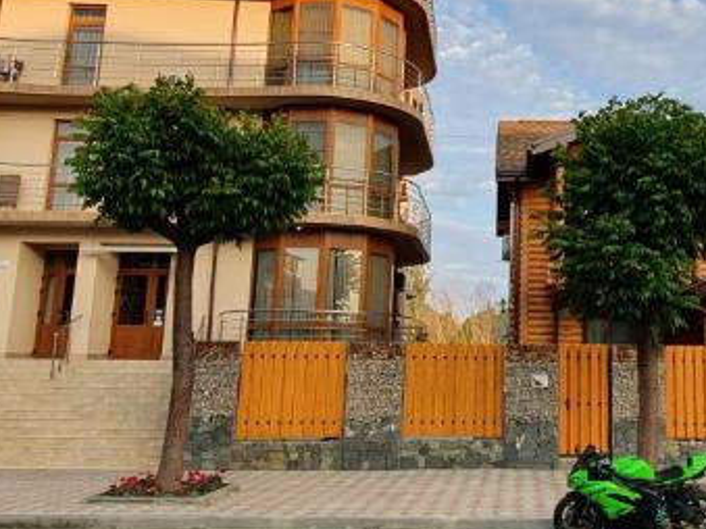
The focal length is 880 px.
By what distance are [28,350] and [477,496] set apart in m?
15.9

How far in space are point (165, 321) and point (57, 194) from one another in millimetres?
4427

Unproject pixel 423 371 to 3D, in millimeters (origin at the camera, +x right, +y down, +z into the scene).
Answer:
(1369, 1901, 16045)

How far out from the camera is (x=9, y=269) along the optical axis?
24438 millimetres

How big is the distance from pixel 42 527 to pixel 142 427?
6264 mm

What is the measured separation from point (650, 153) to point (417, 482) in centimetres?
642

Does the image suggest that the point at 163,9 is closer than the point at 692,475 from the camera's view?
No

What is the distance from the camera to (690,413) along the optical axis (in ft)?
49.7

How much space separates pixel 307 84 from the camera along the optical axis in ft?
74.5

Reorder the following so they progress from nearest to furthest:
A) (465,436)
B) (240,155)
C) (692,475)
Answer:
(692,475) → (240,155) → (465,436)

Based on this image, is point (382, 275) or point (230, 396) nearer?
point (230, 396)

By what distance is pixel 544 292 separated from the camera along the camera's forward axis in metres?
22.0

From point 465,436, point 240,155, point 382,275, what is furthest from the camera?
point 382,275

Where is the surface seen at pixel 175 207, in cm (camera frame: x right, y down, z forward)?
(-246, -88, 1348)

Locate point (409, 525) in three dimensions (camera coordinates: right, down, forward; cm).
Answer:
(74, 304, 1069)

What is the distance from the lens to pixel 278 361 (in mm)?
16350

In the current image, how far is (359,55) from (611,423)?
40.1 feet

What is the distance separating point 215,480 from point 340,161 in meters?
10.9

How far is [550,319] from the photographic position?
72.2 ft

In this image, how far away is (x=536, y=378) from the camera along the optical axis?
51.0ft

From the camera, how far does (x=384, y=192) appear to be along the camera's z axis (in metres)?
23.1

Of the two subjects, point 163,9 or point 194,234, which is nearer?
point 194,234

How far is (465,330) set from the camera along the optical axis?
220 feet
